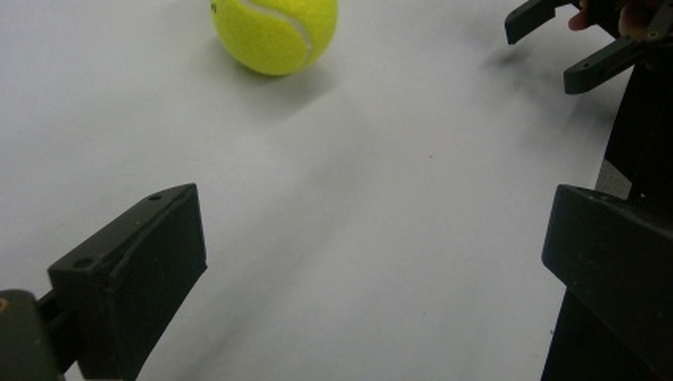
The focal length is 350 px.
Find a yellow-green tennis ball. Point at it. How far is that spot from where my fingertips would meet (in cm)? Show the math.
Where the fingertips would meet: pixel (367, 196), depth: about 11.2 cm
Yellow-green tennis ball: pixel (276, 32), depth: about 16.1 cm
Forward = object depth - fingertip depth = 16.1 - 11.2 = 4.9 cm
Right of the fingertips: about -3.8 cm
Down from the fingertips: about -7.6 cm
Straight-line distance = sqrt(forward^2 + right^2 + down^2) = sqrt(4.9^2 + (-3.8)^2 + (-7.6)^2) = 9.8 cm
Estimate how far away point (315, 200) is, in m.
0.179
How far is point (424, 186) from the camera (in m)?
0.208
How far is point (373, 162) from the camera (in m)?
0.204
